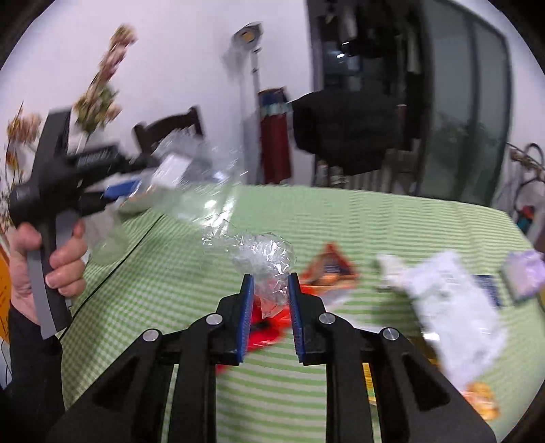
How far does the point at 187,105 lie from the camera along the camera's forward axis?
3.006 feet

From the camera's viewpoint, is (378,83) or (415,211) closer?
(415,211)

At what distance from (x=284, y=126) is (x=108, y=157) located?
1431 mm

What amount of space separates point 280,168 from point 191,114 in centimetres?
89.8

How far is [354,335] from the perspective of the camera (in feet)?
0.21

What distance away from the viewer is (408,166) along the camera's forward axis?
2.25m

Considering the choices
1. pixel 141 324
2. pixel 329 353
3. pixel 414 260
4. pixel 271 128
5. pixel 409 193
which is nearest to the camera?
pixel 329 353

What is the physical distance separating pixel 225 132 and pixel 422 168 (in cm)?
180.1

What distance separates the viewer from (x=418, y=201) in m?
0.45

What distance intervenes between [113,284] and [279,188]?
0.44 meters

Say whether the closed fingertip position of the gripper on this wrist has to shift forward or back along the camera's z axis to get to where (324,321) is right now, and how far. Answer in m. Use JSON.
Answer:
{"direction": "back", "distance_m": 0.054}

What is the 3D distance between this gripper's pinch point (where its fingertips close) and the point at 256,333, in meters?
0.12

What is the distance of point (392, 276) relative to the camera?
0.27m

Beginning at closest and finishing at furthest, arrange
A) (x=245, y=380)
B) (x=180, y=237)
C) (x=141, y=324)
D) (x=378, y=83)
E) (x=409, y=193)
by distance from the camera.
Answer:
(x=245, y=380) → (x=141, y=324) → (x=180, y=237) → (x=409, y=193) → (x=378, y=83)

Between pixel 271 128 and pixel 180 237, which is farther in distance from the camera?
pixel 271 128

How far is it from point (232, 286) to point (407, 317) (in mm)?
254

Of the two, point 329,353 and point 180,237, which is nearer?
point 329,353

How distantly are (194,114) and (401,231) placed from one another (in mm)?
905

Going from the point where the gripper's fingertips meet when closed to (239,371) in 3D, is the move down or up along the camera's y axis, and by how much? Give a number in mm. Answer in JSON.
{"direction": "down", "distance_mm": 125}

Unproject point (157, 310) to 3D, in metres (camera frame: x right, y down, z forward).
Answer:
(-0.164, 0.121, 0.254)

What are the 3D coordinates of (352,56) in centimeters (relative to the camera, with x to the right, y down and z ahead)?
(122.1, -254.9, 219.4)

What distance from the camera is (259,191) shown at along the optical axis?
52.9cm

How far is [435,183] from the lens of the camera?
5.387ft

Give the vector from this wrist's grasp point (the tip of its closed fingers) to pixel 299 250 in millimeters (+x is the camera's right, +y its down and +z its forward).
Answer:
(47, 4, 219)

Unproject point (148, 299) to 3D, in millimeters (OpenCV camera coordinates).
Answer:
(-188, 112, 269)

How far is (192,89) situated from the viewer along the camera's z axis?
914 mm

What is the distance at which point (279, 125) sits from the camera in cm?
136.7
